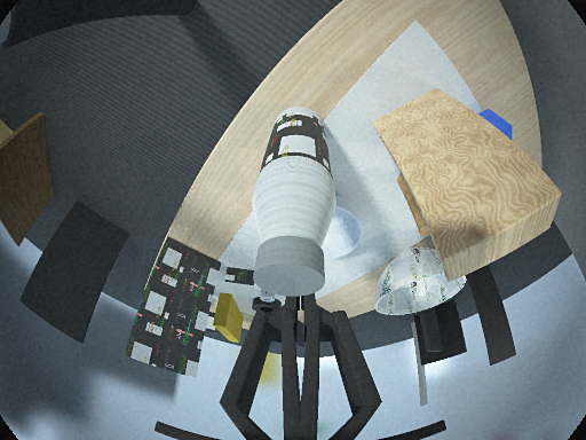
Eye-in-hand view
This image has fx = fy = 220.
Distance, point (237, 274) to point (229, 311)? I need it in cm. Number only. 14.4
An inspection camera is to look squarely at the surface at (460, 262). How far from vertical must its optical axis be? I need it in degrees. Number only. 0
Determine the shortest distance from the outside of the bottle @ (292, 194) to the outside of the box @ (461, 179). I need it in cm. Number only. 4.4
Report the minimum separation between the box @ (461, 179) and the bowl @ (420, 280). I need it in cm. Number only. 14.8
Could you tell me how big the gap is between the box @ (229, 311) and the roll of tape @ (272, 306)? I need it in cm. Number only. 4.7
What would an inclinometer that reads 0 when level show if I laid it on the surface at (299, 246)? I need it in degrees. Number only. 90
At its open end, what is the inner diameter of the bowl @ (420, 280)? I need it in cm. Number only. 14.5
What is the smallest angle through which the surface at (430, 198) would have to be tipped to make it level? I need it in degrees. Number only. 90
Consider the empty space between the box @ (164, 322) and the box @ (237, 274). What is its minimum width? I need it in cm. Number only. 1.5
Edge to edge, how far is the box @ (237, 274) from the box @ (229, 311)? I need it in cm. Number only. 11.8
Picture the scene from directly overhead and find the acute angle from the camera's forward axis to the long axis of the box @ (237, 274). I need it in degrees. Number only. 86
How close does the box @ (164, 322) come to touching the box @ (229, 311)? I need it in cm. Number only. 7.4
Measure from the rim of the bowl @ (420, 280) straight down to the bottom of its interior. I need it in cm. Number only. 7.0
